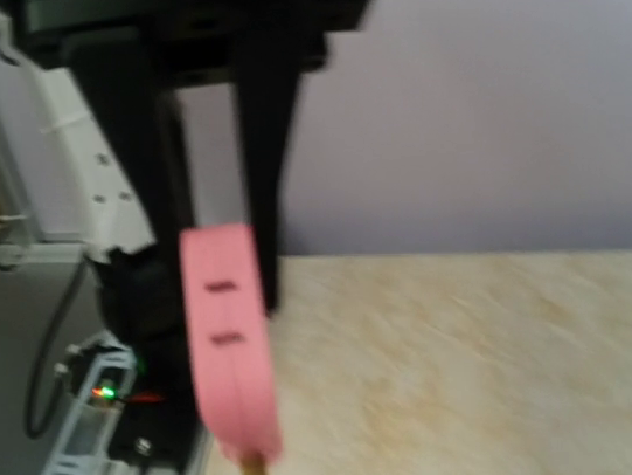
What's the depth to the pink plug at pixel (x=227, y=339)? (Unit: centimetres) 12.9
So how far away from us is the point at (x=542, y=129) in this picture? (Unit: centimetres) 59.5
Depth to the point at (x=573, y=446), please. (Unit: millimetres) 421
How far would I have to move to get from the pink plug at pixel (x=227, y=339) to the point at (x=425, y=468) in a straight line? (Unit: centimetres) 34.3
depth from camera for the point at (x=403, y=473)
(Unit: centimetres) 41.9
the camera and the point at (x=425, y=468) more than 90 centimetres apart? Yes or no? no
